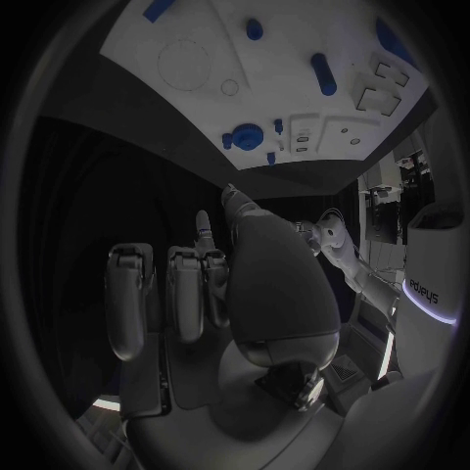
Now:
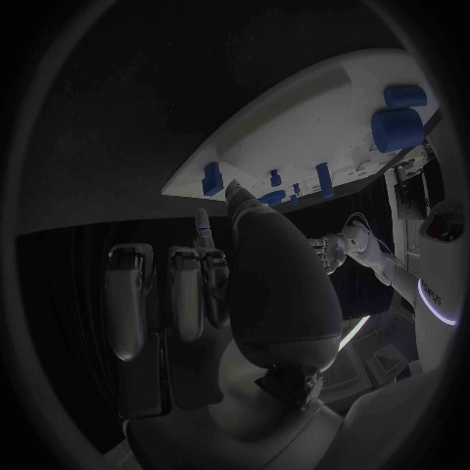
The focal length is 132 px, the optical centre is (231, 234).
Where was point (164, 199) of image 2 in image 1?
[106, 78]
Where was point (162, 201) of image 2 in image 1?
[103, 83]
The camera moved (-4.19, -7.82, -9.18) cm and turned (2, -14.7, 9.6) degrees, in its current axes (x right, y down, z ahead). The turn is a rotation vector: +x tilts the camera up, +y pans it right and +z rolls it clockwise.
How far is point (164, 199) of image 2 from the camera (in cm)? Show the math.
In image 1: (106, 78)
Lens distortion: too large to triangulate
Depth ≈ 20.7 cm
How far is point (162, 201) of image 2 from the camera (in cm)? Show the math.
In image 1: (103, 83)
Lens distortion: too large to triangulate
Depth ≈ 21.2 cm
